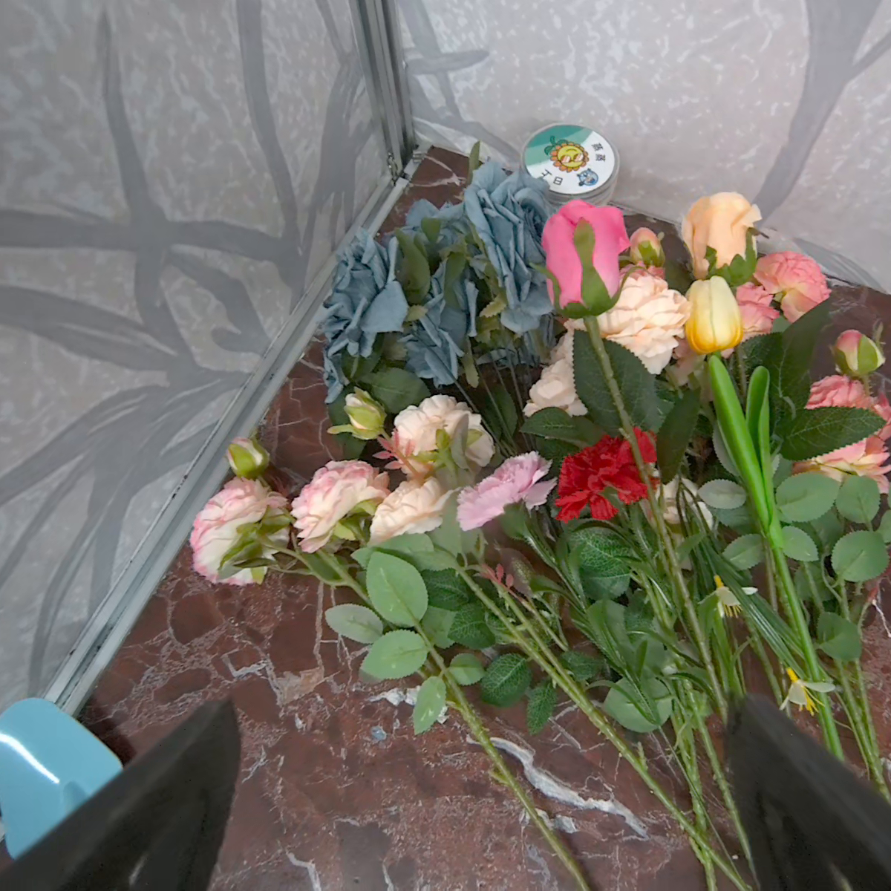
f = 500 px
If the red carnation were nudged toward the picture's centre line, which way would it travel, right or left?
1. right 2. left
2. left
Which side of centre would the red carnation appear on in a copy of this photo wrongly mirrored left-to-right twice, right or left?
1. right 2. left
1. right
